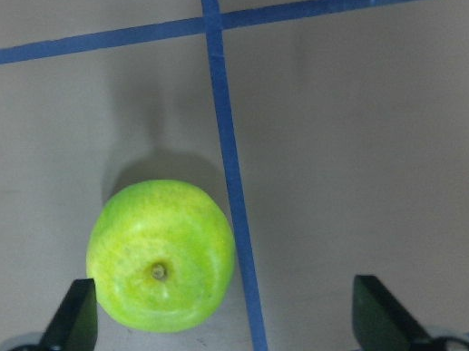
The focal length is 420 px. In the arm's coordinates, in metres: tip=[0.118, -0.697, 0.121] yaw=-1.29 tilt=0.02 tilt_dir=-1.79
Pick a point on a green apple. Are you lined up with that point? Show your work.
Green apple: pixel (161, 253)
Going straight down, the gripper lands at: (212, 233)
Error right in the picture ≈ -0.025 m
Error up in the picture ≈ -0.008 m
Picture right, in the arm's axes = (cos(yaw), sin(yaw)) = (cos(-1.29), sin(-1.29)) = (0.277, -0.961)
Picture up, in the arm's axes = (-sin(yaw), cos(yaw)) = (0.961, 0.277)
Move = error right × picture right + error up × picture up = -0.025 × (0.277, -0.961) + (-0.008) × (0.961, 0.277) = (-0.015, 0.022) m
New position = tip + move = (0.118, -0.697) + (-0.015, 0.022) = (0.103, -0.675) m
Length of the move = √((-0.015)² + 0.022²) = 0.027 m
Lined up (within 0.02 m)? 0.027 ≥ 0.02, so no
